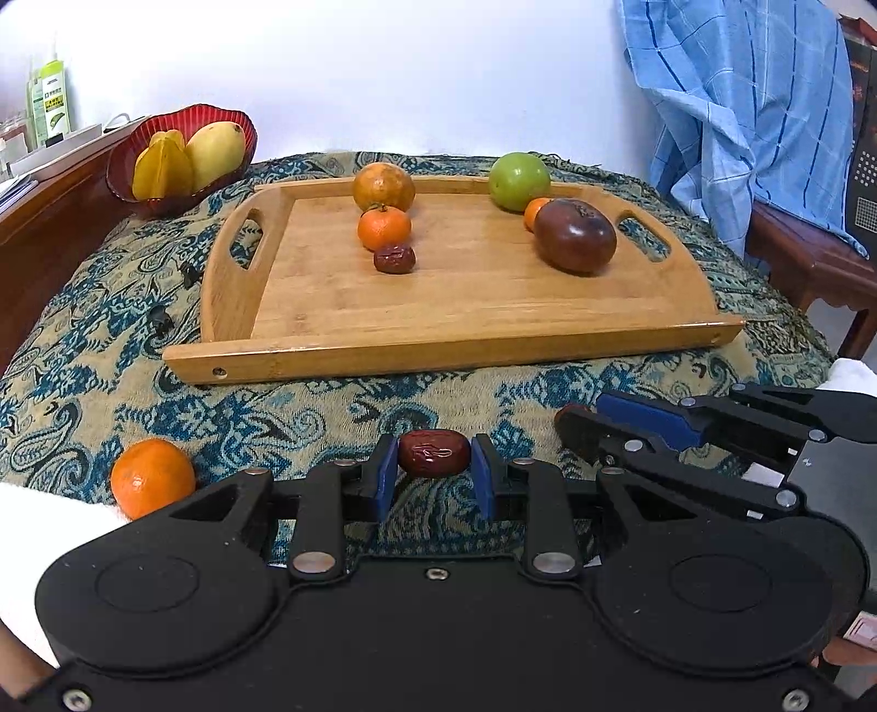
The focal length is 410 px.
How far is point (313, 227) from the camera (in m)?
0.331
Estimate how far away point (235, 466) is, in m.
0.175
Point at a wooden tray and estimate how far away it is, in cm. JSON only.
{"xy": [312, 307], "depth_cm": 24.8}
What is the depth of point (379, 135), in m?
0.653
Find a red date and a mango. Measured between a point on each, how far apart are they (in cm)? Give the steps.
Red date: at (427, 453), depth ~ 14.1 cm
Mango: at (214, 151), depth ~ 39.4 cm
Difference in the image plane ~ 37.2 cm
Depth difference = 39.4 - 14.1 = 25.3 cm
Distance = sqrt(difference in the image plane**2 + depth difference**2) = sqrt(37.2**2 + 25.3**2) = 45.0 cm
